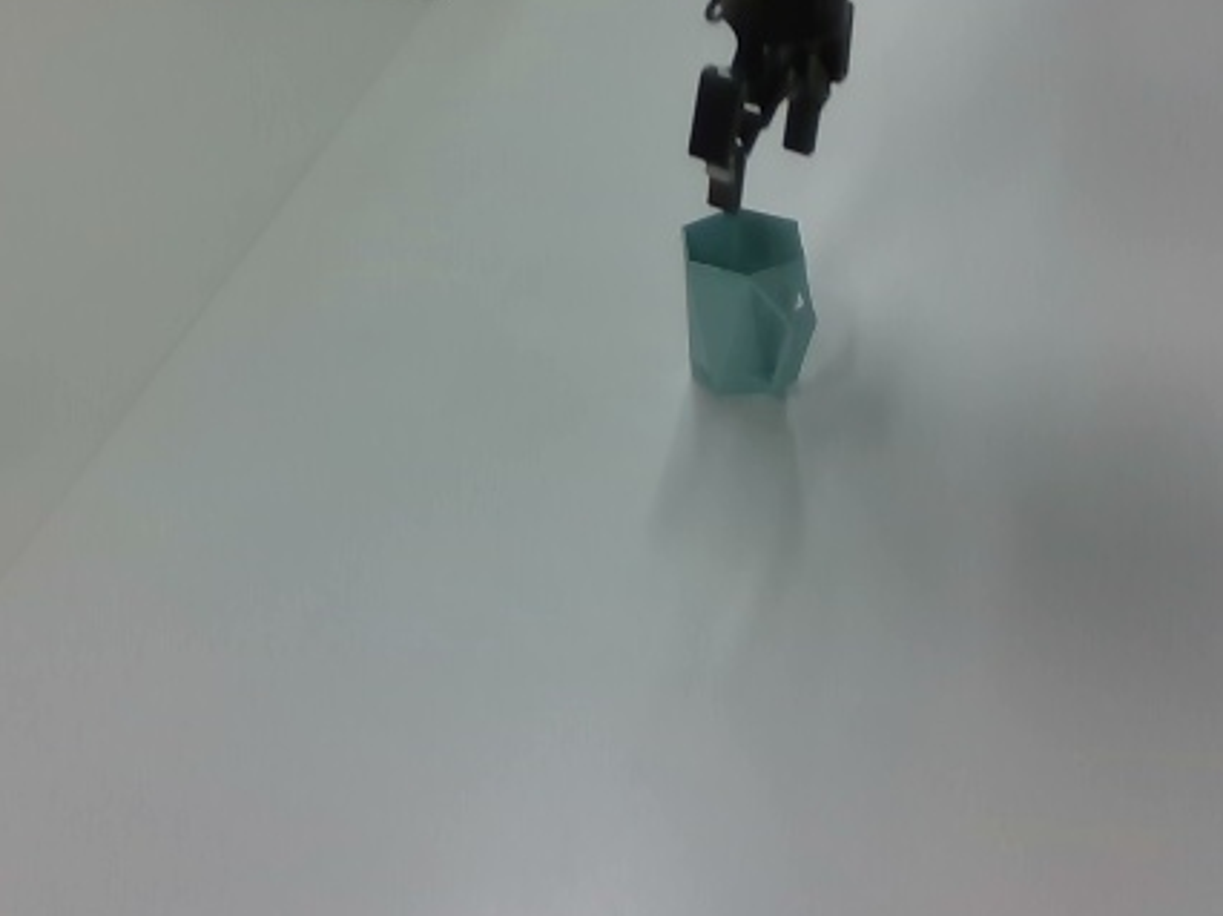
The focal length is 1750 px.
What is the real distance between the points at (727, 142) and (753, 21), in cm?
7.3
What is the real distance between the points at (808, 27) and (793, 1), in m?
0.02
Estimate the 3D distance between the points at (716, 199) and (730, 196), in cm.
0.9
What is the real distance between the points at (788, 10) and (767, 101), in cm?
6.2
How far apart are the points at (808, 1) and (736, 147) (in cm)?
9.9
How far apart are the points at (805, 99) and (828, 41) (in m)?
0.04
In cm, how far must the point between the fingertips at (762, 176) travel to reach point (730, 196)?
5.2
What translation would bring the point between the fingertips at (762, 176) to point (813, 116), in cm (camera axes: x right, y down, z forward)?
3.5, -4.0, 0.5
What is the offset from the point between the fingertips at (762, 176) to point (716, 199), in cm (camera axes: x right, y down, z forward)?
-3.6, 1.9, -3.7
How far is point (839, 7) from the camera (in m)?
1.04
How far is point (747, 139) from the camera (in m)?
1.08
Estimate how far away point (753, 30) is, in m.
1.05
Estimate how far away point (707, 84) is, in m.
1.05
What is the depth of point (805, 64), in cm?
109.5
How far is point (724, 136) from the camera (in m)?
1.06
